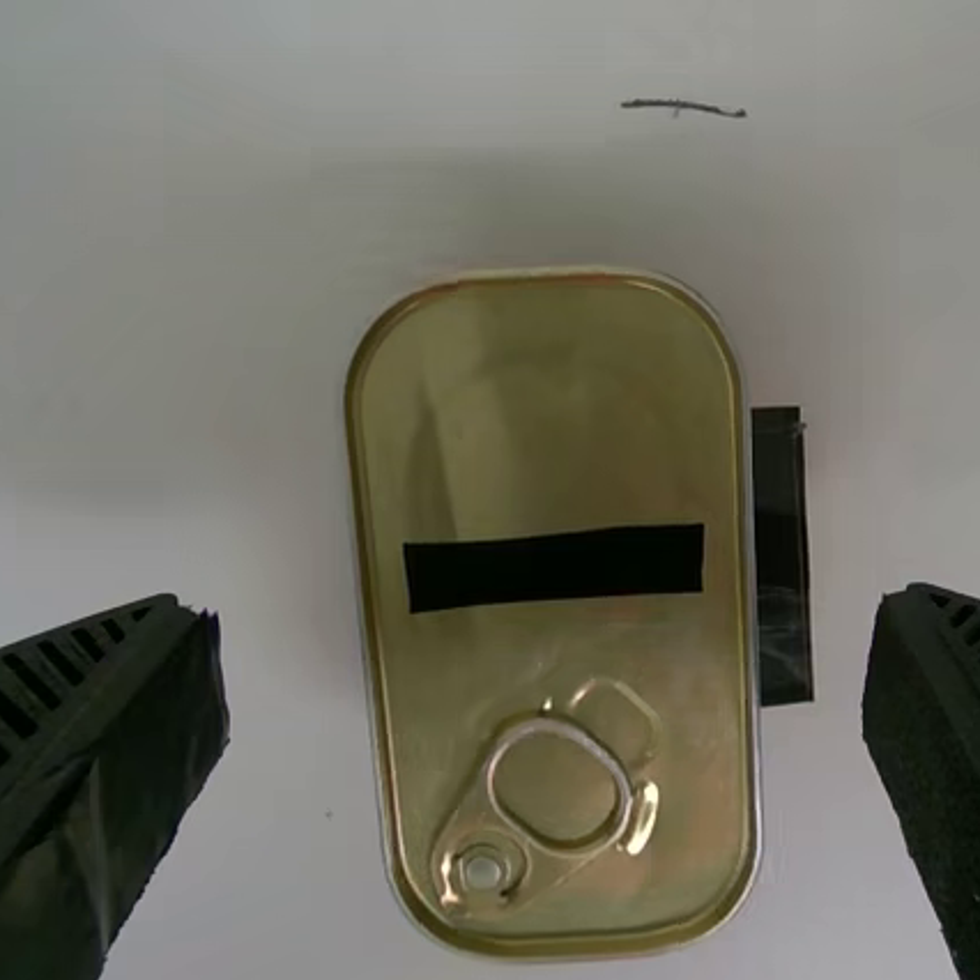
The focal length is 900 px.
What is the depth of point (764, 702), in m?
0.180
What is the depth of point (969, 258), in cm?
16.9
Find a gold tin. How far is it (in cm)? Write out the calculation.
Location: (567, 741)
Opposite edges: (364, 625), (750, 603)
Size in pixels = √((750 - 364)² + (625 - 603)²) = 387 px
True size ≈ 5.3 cm
Distance = focal length × true size / size in pixels = 900 × 5.3 / 387 = 12.3 cm
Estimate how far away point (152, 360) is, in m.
0.167
